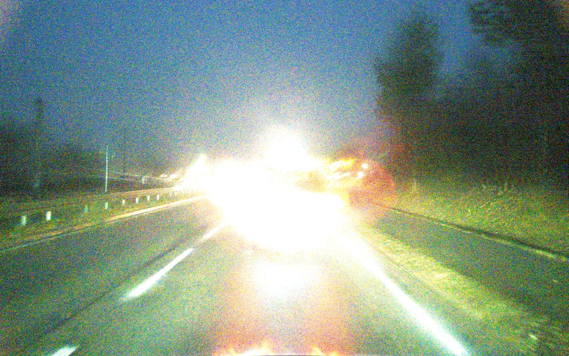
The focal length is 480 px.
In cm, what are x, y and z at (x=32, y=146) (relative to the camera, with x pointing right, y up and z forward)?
(-1126, 121, 2100)

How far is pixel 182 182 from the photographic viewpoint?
3349 centimetres

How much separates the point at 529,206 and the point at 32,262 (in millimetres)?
14037

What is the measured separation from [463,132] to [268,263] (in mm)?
17624

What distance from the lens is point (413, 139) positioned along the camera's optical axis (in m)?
29.3

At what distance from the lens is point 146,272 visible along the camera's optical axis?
7.74 metres

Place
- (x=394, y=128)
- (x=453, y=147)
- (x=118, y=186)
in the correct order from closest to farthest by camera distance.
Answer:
(x=453, y=147)
(x=394, y=128)
(x=118, y=186)

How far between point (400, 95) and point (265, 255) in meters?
21.7

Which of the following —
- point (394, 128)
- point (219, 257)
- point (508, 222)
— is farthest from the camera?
point (394, 128)

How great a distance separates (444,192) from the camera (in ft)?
76.5

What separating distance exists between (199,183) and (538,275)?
2834cm

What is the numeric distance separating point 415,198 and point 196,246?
17.8m

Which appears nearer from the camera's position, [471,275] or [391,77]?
[471,275]

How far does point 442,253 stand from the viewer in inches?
364

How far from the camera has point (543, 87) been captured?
1562 cm

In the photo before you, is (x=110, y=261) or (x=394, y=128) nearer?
(x=110, y=261)

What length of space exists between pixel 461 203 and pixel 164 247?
1346 cm

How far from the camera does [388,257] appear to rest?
902 centimetres

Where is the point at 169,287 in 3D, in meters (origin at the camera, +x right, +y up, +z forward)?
(-1.70, -1.52, 6.81)

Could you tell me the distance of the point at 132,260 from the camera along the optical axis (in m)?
8.80

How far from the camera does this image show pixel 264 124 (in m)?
7.96

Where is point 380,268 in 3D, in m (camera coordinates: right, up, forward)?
(1.59, -1.54, 8.28)

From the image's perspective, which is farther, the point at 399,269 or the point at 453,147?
the point at 453,147
